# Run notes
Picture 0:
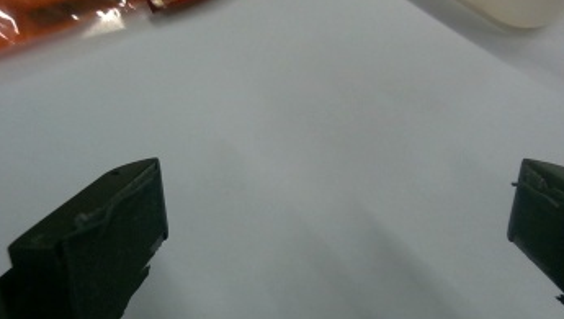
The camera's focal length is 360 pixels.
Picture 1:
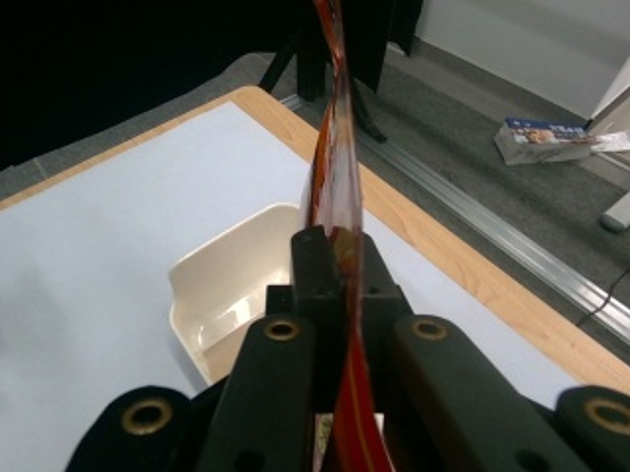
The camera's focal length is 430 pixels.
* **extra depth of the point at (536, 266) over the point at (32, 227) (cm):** 76.5
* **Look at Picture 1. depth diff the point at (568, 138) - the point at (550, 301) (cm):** 23.8
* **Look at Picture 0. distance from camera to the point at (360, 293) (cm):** 12.9
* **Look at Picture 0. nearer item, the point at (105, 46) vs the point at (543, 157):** point at (543, 157)
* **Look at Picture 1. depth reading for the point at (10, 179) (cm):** 120.5
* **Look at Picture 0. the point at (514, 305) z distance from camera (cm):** 12.5
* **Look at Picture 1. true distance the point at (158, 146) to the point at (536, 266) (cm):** 108.7
